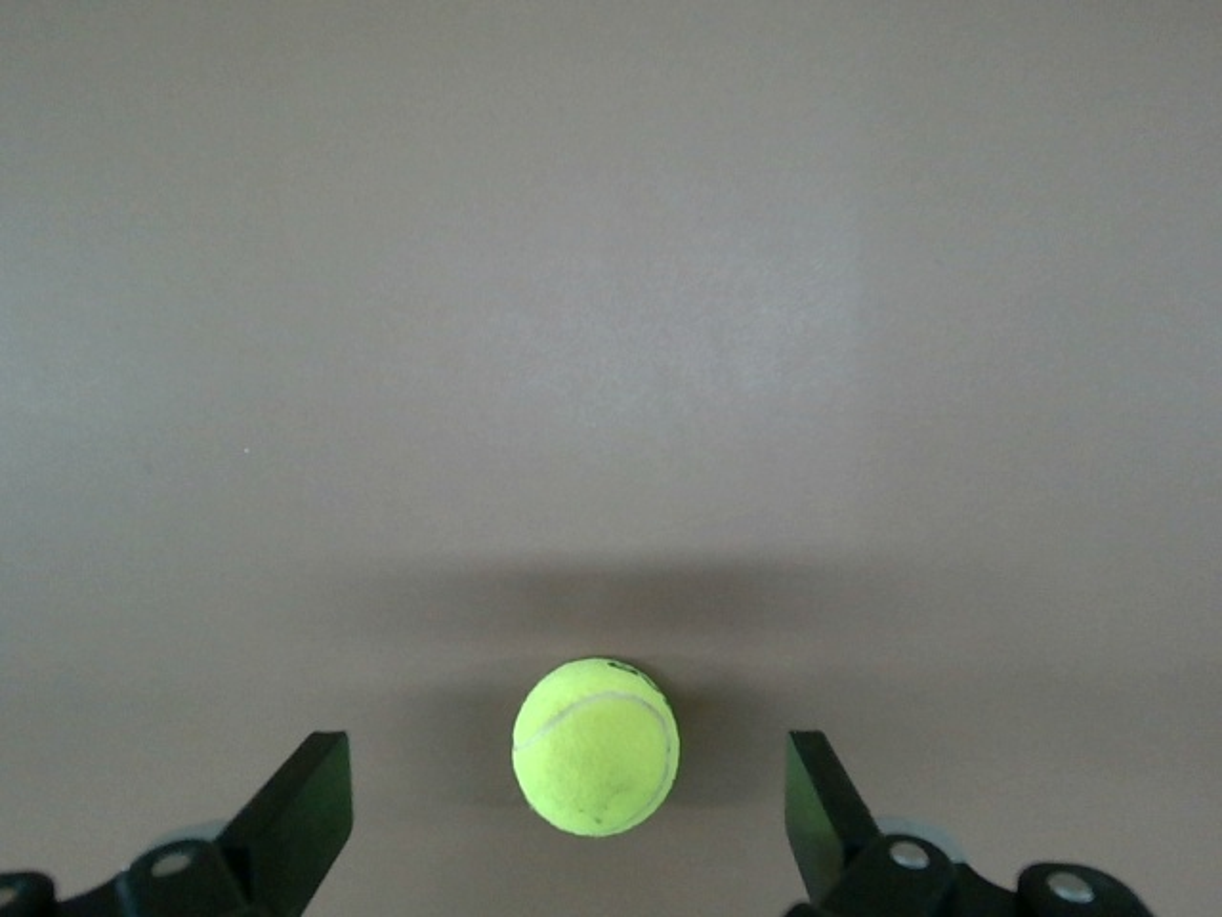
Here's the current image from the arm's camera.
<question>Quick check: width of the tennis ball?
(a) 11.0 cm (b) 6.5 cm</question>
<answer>(b)</answer>
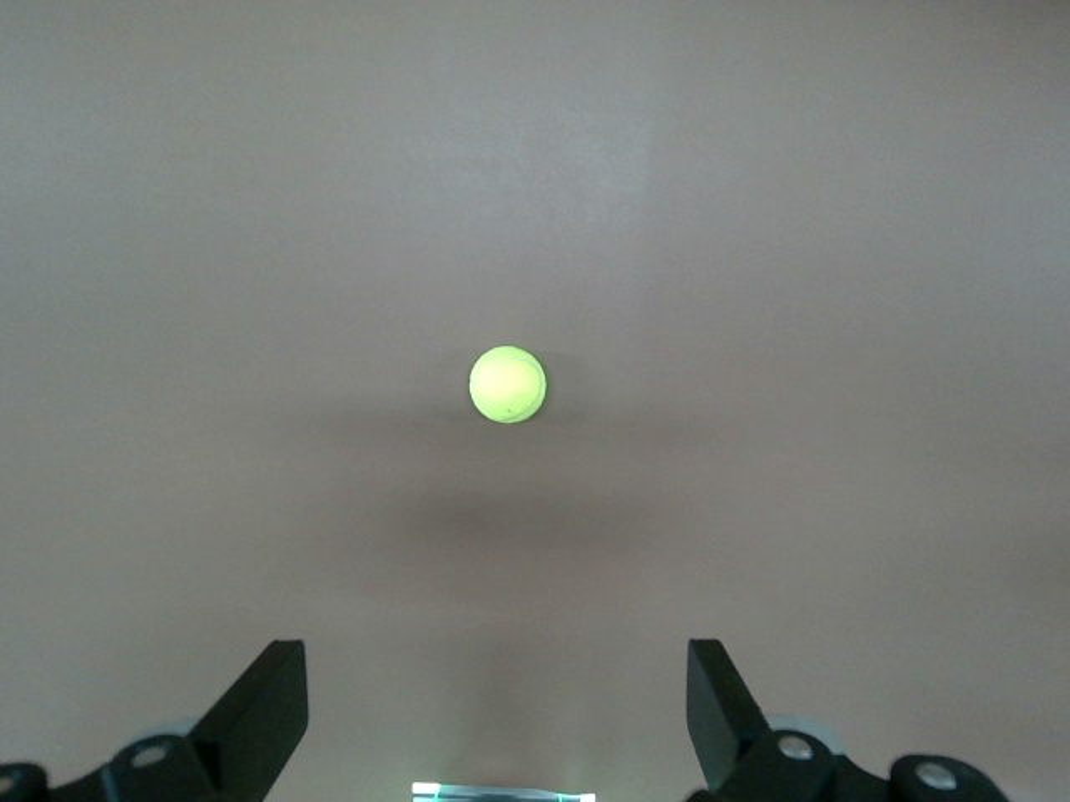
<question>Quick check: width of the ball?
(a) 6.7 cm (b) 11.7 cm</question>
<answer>(a)</answer>
